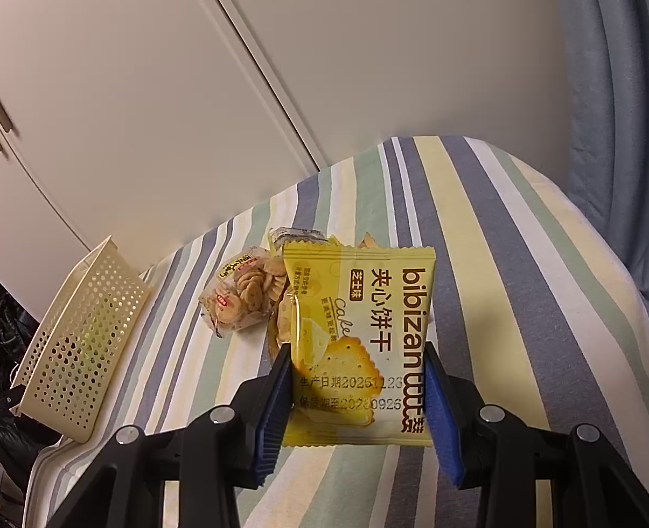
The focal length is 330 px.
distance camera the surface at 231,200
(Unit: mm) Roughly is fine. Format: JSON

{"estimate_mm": 448}

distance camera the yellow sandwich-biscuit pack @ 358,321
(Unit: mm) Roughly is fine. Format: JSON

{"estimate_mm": 110}

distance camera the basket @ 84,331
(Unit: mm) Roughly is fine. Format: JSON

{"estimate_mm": 327}

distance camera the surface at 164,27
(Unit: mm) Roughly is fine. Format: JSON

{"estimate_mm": 287}

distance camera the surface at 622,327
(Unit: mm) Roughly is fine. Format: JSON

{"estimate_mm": 107}

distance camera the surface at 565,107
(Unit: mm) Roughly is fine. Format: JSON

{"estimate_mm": 332}

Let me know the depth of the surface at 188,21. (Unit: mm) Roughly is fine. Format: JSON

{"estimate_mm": 287}

